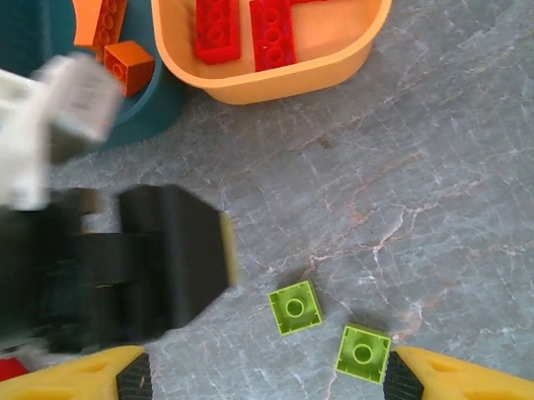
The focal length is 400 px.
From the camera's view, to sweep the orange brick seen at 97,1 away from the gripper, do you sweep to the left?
yes
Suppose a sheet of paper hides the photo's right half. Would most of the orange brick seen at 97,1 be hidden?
no
